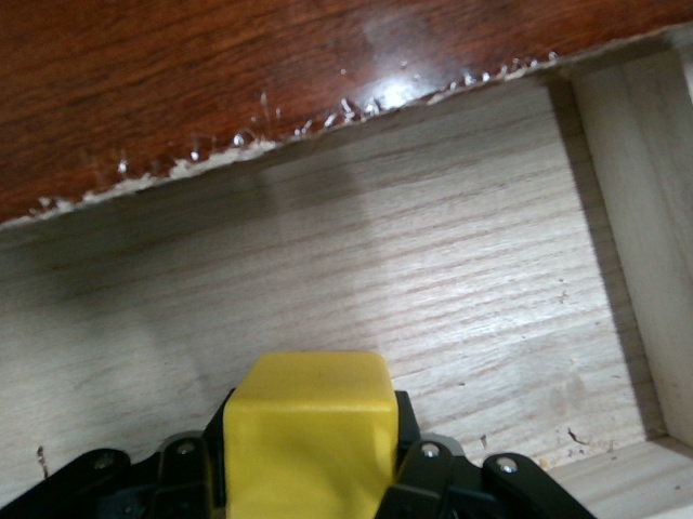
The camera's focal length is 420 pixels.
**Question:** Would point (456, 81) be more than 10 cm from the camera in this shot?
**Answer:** nope

